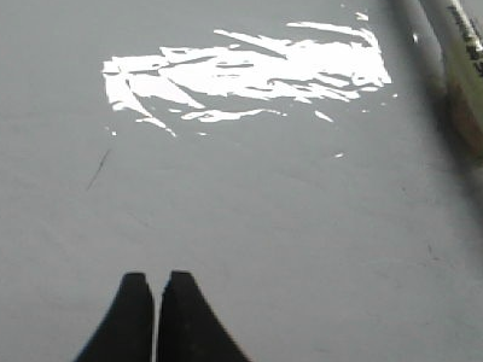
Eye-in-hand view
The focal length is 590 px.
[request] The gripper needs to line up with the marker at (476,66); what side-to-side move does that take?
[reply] right: 116 millimetres
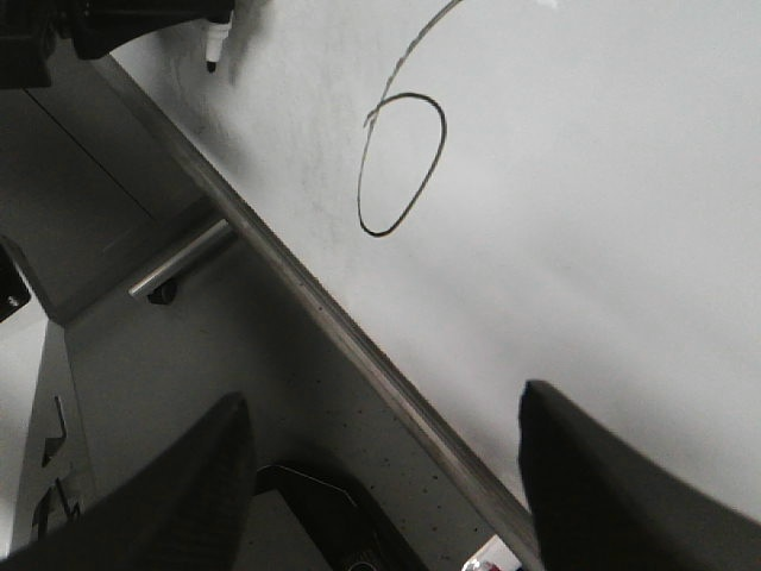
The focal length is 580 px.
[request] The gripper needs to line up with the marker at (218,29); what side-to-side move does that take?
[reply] left: 82 millimetres
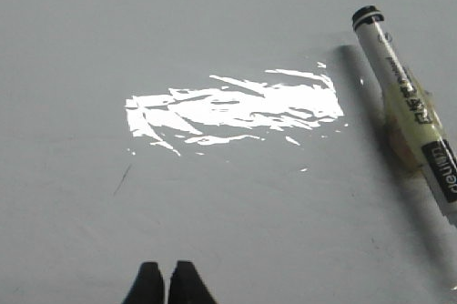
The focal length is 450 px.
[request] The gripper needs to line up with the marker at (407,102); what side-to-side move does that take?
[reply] right: 116 millimetres
